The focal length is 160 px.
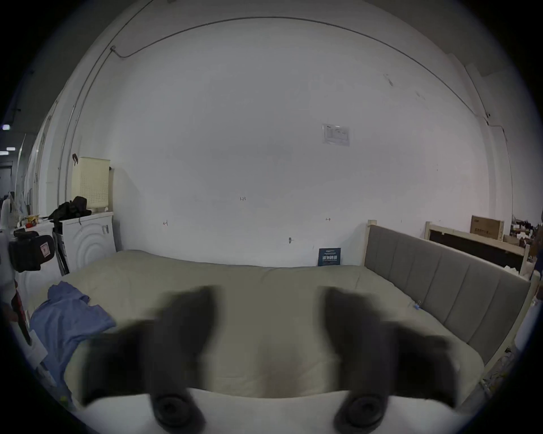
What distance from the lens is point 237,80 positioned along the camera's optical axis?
958 mm

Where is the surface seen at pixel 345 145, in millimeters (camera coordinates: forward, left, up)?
(1050, -555, 544)

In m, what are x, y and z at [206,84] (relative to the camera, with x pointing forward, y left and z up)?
(0.951, 0.534, 1.088)

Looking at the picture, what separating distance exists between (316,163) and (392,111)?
1.03 meters

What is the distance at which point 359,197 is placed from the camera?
109.2 centimetres

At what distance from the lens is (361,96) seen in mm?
998

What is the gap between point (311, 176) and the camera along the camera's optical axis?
107.4 cm

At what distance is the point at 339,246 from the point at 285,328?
0.81 meters

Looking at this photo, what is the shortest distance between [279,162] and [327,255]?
0.76 m

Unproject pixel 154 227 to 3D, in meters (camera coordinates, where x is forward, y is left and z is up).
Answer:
(1.094, 0.959, -0.084)

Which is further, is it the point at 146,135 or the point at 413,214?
the point at 413,214

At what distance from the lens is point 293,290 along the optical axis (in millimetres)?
770

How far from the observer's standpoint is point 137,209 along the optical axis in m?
1.08

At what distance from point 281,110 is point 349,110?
0.56 metres

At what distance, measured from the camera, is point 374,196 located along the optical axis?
1.09 m

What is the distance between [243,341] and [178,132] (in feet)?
4.50

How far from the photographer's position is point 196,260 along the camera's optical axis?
3.668 feet

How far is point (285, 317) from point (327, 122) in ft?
4.12

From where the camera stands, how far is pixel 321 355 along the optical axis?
1.172 ft
